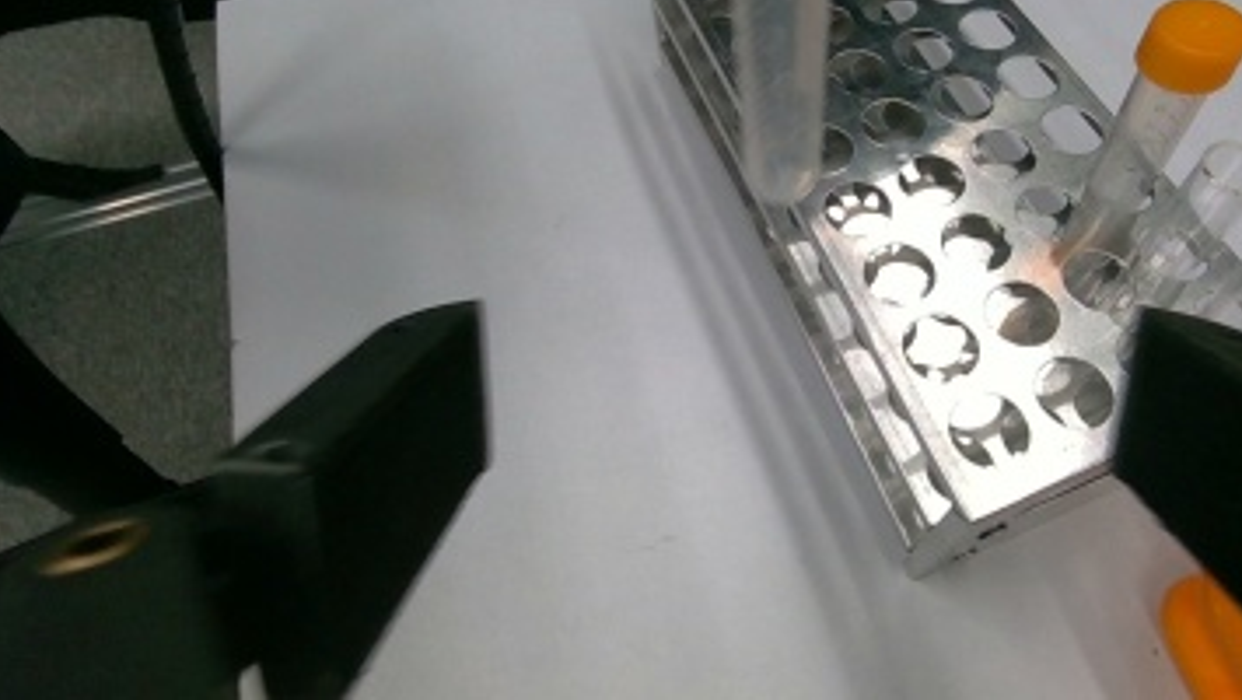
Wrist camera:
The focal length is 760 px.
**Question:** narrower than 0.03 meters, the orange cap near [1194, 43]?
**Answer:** Yes

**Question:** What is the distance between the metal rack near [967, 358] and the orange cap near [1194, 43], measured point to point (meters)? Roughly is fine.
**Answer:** 0.09

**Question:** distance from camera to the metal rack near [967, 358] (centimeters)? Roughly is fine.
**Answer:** 19

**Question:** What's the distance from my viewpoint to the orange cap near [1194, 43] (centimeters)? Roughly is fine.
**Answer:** 17

